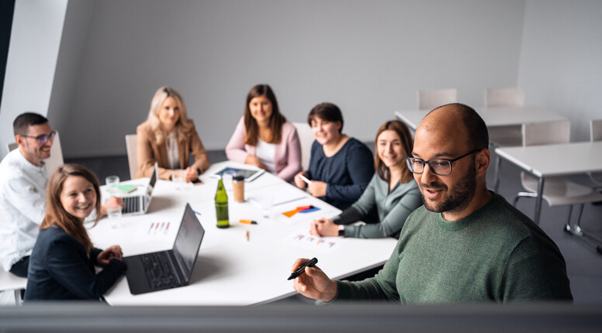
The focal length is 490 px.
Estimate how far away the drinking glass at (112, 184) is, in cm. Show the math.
Edge pixels: (112, 175), (112, 196)
Real span ≈ 14.1 cm
Apparent span = 196 - 175 = 21 px
Distance = focal length · real span / apparent span = 490 · 14.1 / 21 = 329.0 cm
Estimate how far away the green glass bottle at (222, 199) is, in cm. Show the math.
Edge pixels: (219, 176), (223, 228)
Real span ≈ 29.8 cm
Apparent span = √((223 - 219)² + (228 - 176)²) = 52 px
Distance = focal length · real span / apparent span = 490 · 29.8 / 52 = 280.8 cm
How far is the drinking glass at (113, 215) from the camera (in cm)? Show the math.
Edge pixels: (115, 205), (116, 228)
Real span ≈ 14.2 cm
Apparent span = √((116 - 115)² + (228 - 205)²) = 23 px
Distance = focal length · real span / apparent span = 490 · 14.2 / 23 = 302.5 cm
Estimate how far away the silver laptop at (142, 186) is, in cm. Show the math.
Edge pixels: (156, 164), (123, 214)
Real span ≈ 38.1 cm
Apparent span = √((156 - 123)² + (214 - 164)²) = 60 px
Distance = focal length · real span / apparent span = 490 · 38.1 / 60 = 311.1 cm
